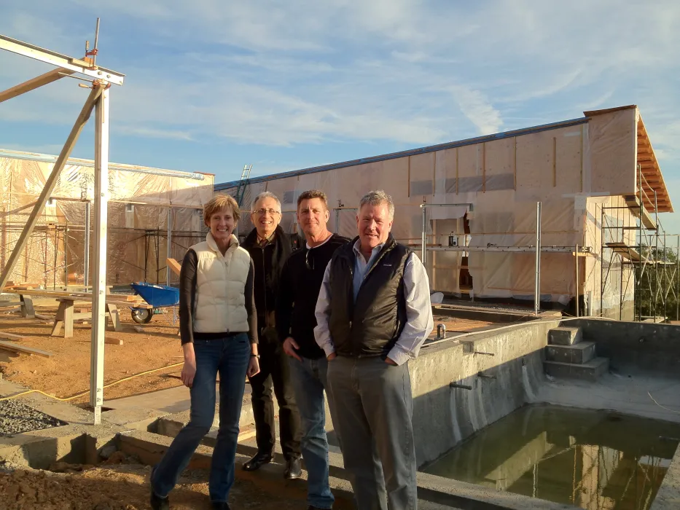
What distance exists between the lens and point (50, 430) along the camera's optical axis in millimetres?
4172

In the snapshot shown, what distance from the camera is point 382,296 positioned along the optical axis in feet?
8.71

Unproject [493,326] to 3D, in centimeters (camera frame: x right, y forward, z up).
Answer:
(288, 1011, -133)

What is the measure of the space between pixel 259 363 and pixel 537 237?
10536mm

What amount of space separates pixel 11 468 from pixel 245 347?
1.94 metres

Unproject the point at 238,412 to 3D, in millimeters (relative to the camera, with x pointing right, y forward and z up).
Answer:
(-596, 3174, -925)

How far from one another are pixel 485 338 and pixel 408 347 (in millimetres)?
5661

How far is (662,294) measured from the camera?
22031 mm

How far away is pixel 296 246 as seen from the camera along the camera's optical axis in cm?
385

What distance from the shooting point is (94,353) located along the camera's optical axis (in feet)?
14.5

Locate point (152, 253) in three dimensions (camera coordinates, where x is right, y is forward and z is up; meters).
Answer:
(-8.52, 24.53, 0.08)

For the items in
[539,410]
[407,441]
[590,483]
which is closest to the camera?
[407,441]

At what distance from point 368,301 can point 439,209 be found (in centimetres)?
1770

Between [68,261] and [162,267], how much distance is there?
4204 mm

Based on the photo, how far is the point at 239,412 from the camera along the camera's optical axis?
3.22 meters

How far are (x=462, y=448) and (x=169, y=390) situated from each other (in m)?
3.79

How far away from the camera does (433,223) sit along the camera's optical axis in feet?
66.0

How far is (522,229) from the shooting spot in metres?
18.0

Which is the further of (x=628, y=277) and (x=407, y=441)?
(x=628, y=277)

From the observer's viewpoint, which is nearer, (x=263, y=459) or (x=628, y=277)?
(x=263, y=459)

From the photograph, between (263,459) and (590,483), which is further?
(590,483)

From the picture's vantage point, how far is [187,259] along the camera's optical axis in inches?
121

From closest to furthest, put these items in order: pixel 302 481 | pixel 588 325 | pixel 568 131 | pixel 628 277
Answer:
1. pixel 302 481
2. pixel 588 325
3. pixel 568 131
4. pixel 628 277
